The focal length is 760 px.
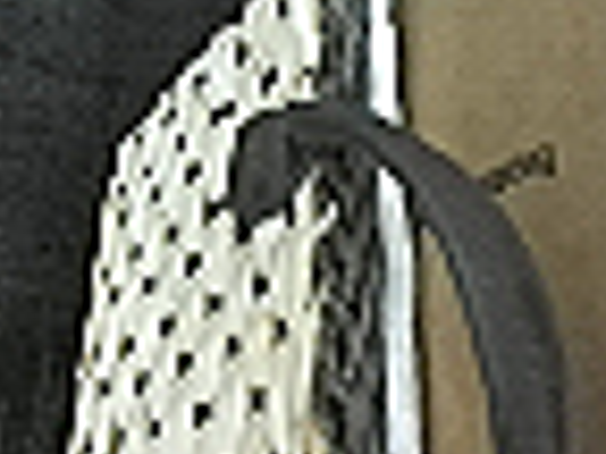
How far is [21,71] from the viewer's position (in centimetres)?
37.8

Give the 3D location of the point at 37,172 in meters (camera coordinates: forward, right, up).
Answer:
(0.381, -0.130, 0.027)

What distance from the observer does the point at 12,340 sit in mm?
373

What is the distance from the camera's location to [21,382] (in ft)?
1.229

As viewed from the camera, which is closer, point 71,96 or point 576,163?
point 576,163

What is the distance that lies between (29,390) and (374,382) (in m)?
0.252

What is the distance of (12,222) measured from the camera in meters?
0.374

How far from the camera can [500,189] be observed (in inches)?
6.90

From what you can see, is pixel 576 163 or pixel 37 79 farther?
pixel 37 79

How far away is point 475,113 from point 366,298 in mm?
54

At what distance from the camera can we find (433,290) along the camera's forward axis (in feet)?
0.605

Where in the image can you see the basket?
(214, 348)

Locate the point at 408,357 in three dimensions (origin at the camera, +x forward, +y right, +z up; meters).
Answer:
(0.181, 0.026, -0.031)

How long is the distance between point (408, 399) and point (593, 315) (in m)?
0.050

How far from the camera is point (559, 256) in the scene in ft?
0.520

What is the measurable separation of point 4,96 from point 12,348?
122mm

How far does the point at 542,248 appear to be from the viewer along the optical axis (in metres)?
0.163
